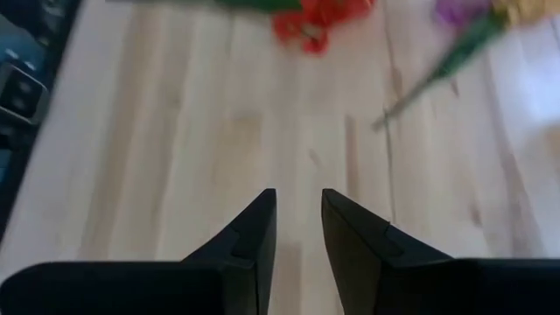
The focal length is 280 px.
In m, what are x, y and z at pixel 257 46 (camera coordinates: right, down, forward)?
(-0.024, -0.126, 0.332)

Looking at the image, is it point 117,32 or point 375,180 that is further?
point 117,32

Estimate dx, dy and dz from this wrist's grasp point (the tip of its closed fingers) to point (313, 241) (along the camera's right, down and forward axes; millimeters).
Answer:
(23, 63, 157)

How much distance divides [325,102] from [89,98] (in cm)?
25.7

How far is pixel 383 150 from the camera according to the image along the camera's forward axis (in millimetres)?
297

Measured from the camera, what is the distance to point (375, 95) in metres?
0.317

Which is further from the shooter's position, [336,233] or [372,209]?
[372,209]

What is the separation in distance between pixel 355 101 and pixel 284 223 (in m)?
0.153

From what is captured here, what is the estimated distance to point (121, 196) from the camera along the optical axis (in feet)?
0.900

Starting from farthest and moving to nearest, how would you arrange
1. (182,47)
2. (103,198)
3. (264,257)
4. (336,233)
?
(182,47), (103,198), (336,233), (264,257)

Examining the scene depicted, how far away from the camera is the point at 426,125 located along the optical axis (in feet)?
1.008

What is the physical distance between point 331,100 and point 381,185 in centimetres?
10.5

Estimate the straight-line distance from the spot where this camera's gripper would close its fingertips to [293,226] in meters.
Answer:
0.169

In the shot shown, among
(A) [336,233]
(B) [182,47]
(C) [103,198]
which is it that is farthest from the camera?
(B) [182,47]

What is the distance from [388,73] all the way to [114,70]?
1.023 ft

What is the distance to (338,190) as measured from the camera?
0.283m

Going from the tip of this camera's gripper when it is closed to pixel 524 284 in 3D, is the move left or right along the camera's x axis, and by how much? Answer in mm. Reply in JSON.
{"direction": "right", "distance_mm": 20}

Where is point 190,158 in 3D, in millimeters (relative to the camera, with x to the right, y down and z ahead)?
(-89, 4, 288)

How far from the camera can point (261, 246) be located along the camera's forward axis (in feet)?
0.208

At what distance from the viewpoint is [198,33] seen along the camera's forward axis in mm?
336

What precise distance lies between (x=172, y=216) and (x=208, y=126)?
9.7 centimetres

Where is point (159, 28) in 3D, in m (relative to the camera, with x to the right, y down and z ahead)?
(-0.141, -0.150, 0.336)

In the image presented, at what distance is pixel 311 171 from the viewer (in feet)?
0.944

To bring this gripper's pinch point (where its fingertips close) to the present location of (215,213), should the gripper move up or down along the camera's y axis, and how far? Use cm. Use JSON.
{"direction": "down", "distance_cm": 3.8}

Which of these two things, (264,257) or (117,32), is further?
(117,32)

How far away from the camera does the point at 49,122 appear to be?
0.295m

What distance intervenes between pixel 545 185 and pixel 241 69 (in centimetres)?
34.4
